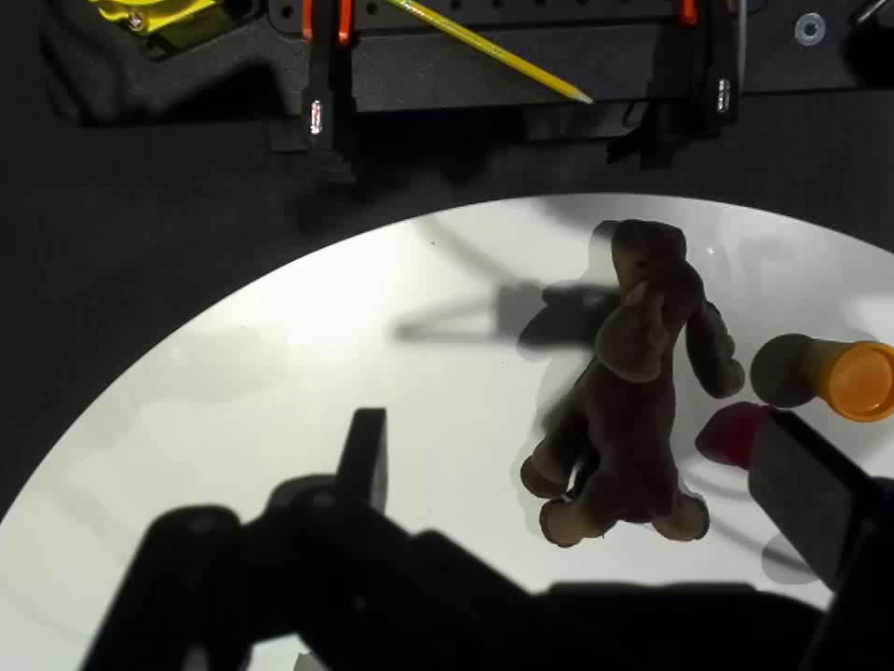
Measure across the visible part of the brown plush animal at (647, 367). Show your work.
True size: about 19.2 cm
Endpoints: (607, 529), (681, 232)
Size in pixels = sqrt((681 - 607)^2 + (529 - 232)^2) = 306 px
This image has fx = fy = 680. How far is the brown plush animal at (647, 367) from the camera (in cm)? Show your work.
Distance from the camera = focal length * true size / size in pixels = 680 * 19.2 / 306 = 42.7 cm
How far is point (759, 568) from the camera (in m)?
0.491
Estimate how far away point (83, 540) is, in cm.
49.0
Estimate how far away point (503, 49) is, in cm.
41.4
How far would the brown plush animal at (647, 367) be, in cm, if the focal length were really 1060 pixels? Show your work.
Distance from the camera = focal length * true size / size in pixels = 1060 * 19.2 / 306 = 66.5 cm
